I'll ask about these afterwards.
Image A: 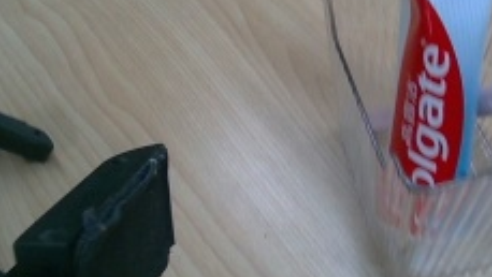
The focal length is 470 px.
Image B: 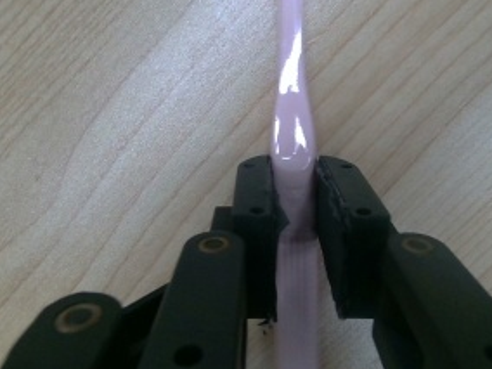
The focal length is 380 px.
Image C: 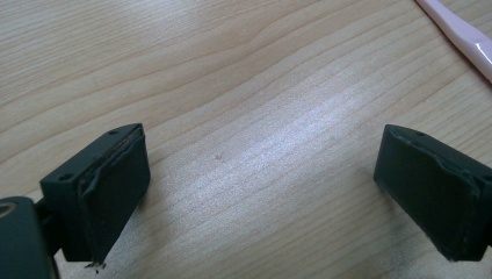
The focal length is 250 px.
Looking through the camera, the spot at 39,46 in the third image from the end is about 36 centimetres away.
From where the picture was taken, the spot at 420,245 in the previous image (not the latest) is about 7 centimetres away.
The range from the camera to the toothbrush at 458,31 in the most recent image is 13 centimetres.
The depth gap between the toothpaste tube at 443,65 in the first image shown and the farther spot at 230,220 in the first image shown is 9 centimetres.
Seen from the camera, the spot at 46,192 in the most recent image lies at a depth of 6 centimetres.
